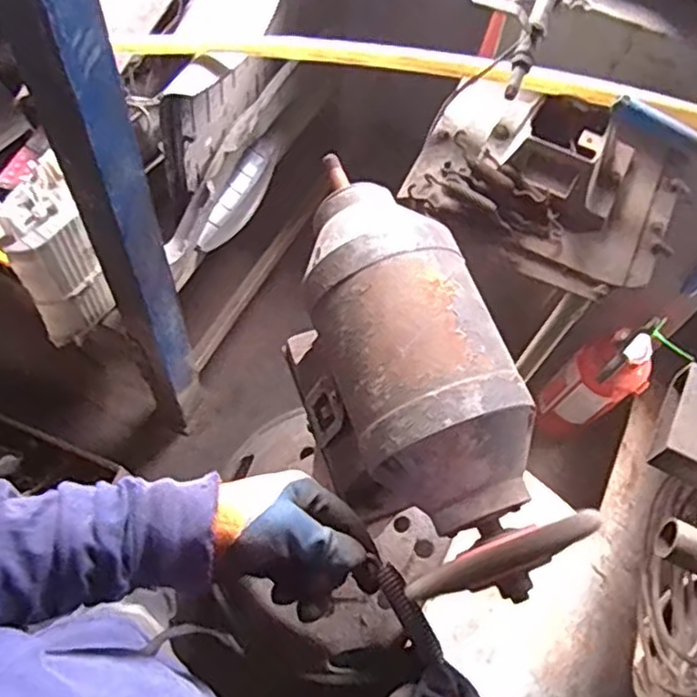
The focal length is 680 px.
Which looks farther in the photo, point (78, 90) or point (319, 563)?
point (78, 90)

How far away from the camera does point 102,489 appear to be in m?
0.447

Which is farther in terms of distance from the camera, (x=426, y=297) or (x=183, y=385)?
(x=183, y=385)

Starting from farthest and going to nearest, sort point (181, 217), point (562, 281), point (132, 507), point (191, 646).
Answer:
point (181, 217), point (191, 646), point (562, 281), point (132, 507)

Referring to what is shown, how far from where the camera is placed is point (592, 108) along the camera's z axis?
2.874ft

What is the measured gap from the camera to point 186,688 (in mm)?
422

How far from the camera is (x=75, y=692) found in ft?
1.162

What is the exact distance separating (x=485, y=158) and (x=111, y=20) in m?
0.760

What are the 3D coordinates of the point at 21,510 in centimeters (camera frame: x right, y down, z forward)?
(-20.1, 10.0, 42.0)

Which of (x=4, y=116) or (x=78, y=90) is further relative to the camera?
(x=4, y=116)

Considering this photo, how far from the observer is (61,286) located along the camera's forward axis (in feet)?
3.657

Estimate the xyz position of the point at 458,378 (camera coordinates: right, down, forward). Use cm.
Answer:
(7.1, 2.0, 44.4)

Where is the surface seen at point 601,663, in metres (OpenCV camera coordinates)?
(0.490, 0.610, 1.324)

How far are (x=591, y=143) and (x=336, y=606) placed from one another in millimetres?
820

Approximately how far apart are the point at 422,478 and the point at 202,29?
1.168m

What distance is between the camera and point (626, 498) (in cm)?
142.8

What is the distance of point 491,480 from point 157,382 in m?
1.082

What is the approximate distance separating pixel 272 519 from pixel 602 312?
3.389 feet

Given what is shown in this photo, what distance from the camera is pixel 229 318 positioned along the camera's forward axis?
1558mm

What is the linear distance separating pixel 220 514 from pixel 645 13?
0.869m

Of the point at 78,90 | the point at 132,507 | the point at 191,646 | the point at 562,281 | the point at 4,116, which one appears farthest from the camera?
the point at 4,116

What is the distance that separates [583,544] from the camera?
4.406 ft

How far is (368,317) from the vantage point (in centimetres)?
47.0
